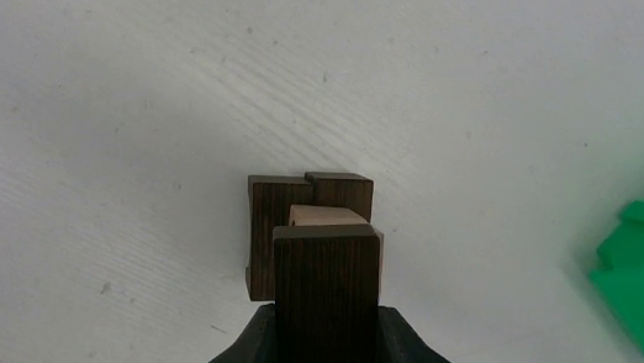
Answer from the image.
Q: fingers to the dark brown block seen at (325, 263) how far
(in millimetres)
A: about 23 mm
